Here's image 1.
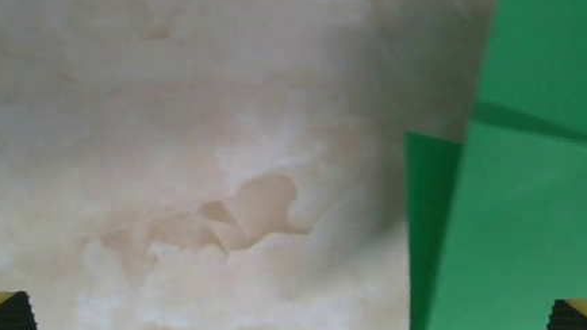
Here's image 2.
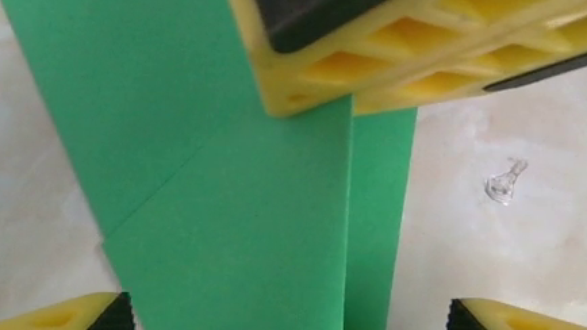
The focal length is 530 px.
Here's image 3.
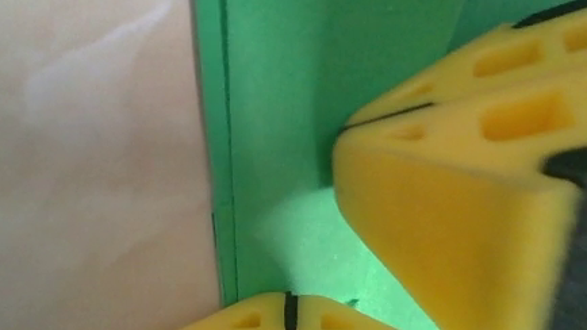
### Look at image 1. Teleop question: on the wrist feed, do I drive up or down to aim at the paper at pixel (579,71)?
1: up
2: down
1: up

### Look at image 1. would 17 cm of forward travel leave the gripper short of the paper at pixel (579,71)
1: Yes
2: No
2: No

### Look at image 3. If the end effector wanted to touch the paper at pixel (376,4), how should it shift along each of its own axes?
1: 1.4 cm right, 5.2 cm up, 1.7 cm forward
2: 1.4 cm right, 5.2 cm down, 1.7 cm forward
1: 1.4 cm right, 5.2 cm up, 1.7 cm forward

